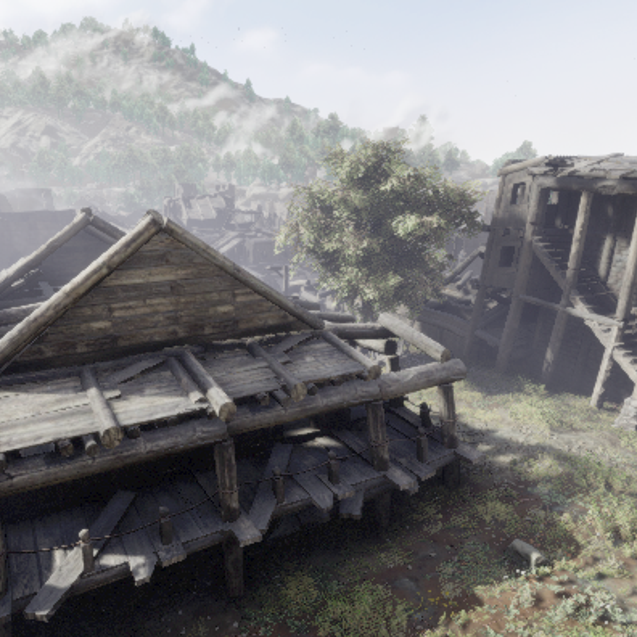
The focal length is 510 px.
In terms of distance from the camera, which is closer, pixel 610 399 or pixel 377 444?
pixel 377 444

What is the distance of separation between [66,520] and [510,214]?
22801 millimetres

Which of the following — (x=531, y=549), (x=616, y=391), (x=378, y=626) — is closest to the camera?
(x=378, y=626)

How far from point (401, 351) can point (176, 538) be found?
18.5 m

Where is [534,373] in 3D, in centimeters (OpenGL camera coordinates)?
(983, -266, -2520)

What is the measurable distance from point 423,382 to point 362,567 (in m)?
4.68

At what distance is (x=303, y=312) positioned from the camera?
13759 mm

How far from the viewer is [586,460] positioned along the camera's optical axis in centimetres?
1425

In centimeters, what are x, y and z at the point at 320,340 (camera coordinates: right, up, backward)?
(0, -61, -1392)

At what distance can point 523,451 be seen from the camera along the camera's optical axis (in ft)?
52.7

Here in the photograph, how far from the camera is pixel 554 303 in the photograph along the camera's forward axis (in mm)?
23812

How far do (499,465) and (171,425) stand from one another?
1015 centimetres

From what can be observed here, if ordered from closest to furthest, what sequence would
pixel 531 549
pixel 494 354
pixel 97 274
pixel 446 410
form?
pixel 97 274 → pixel 531 549 → pixel 446 410 → pixel 494 354

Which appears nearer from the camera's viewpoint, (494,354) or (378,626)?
(378,626)

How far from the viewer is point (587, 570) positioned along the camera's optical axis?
10985 mm

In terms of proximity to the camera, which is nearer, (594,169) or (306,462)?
(306,462)

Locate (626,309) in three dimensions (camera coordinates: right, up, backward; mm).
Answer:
(11503, 244, -21258)

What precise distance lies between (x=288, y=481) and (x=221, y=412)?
328 cm

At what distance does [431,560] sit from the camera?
1196 cm

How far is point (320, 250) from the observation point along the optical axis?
79.7 feet

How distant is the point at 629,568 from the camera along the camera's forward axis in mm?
10882

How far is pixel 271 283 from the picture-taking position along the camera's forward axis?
5456 cm

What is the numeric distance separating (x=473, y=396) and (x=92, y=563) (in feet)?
53.7
